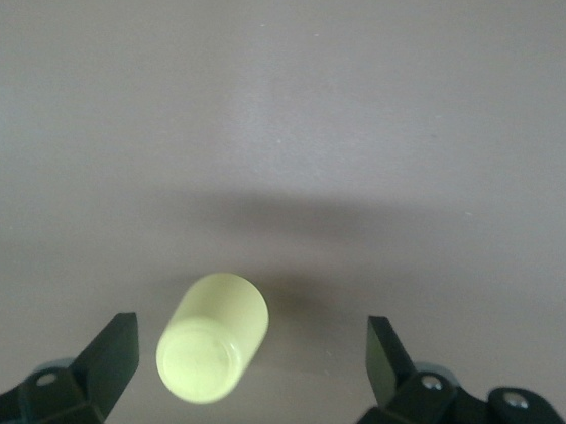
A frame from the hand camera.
the yellow cup near 214,337 vertical displacement from gripper boresight, wrist camera (centimeters; positive means down): 4.8
the yellow cup near 214,337 sideways distance from gripper (centimeters; count right as positive): -3.1
the yellow cup near 214,337 depth (from camera) (centimeters): 24.7
